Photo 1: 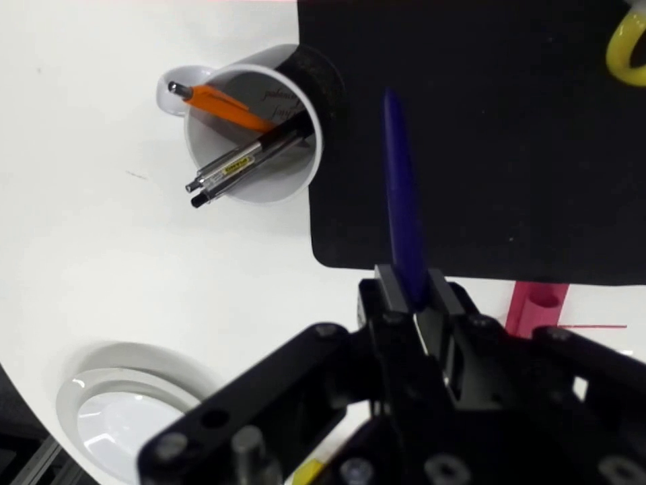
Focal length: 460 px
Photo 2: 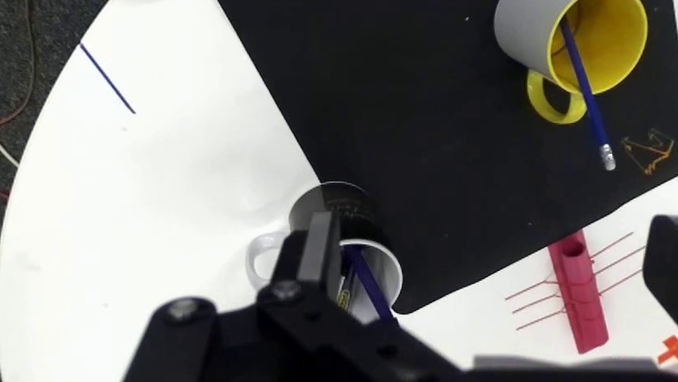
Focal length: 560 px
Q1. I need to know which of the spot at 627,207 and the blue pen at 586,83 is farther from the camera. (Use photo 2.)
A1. The spot at 627,207

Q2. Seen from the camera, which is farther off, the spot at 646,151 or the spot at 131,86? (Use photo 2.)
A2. The spot at 646,151

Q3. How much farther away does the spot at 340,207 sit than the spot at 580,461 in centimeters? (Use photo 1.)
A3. About 32.9 centimetres

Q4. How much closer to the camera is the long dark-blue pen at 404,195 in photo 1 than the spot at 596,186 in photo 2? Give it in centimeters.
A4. 39.6 centimetres

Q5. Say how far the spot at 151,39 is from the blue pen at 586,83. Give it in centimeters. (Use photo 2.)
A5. About 33.3 centimetres

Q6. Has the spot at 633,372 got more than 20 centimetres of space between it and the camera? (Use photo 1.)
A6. No

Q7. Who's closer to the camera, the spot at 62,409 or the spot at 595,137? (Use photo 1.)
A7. The spot at 595,137

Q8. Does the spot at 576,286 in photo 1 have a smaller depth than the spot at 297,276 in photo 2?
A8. No

